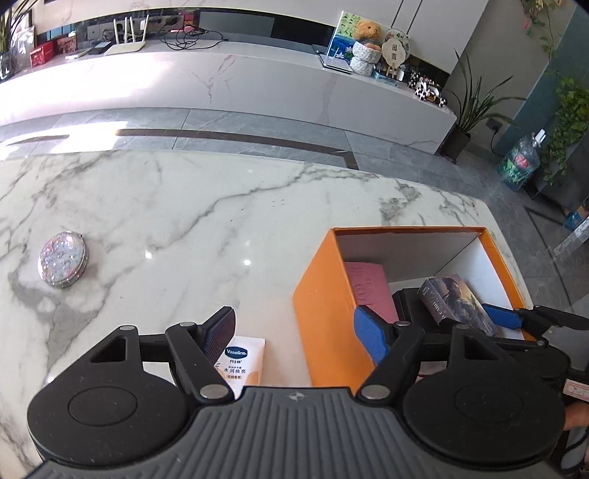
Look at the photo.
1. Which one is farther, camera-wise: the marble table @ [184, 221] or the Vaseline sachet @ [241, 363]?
The marble table
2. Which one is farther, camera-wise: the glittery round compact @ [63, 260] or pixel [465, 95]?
Pixel [465, 95]
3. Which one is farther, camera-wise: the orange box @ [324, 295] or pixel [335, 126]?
Pixel [335, 126]
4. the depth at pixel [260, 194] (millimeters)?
358 mm
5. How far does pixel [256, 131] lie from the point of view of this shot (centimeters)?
112 cm
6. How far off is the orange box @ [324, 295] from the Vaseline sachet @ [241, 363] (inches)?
4 in
